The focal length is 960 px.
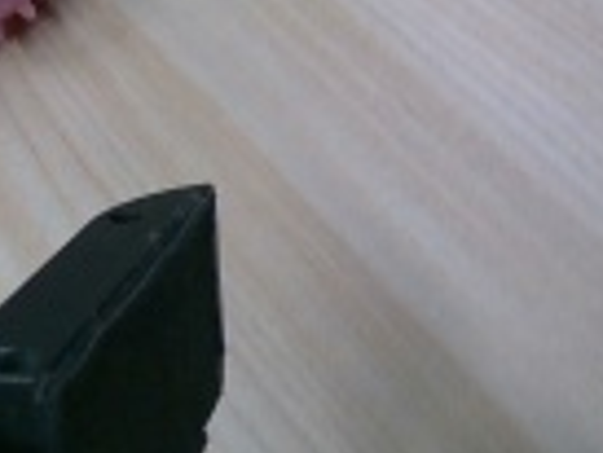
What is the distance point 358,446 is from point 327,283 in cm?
2.5

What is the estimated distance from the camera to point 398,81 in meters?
0.159

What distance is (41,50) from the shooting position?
0.604 feet

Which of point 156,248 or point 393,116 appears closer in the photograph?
point 156,248

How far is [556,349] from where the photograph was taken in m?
0.132

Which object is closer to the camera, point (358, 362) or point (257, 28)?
point (358, 362)

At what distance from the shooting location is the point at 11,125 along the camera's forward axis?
0.584 ft

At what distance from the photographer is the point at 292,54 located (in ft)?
0.549

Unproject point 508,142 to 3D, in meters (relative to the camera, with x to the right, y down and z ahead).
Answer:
(0.033, -0.013, 0.148)

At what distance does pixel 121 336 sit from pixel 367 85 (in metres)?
0.093

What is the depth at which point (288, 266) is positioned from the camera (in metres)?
0.150

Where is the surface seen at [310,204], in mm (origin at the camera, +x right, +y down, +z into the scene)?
(2, -4, 154)

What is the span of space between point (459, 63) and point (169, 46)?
0.053 meters

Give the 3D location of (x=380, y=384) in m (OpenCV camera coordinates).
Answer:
(0.012, 0.022, 0.138)

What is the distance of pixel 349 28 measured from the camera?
0.545 ft

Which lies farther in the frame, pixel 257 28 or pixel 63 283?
pixel 257 28

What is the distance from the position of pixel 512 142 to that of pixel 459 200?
1.3 centimetres

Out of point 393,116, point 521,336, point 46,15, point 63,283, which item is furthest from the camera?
point 46,15

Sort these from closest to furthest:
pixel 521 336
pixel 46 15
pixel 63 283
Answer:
1. pixel 63 283
2. pixel 521 336
3. pixel 46 15

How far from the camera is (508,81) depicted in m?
0.152

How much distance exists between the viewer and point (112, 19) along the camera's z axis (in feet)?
0.599

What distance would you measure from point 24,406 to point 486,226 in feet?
0.294
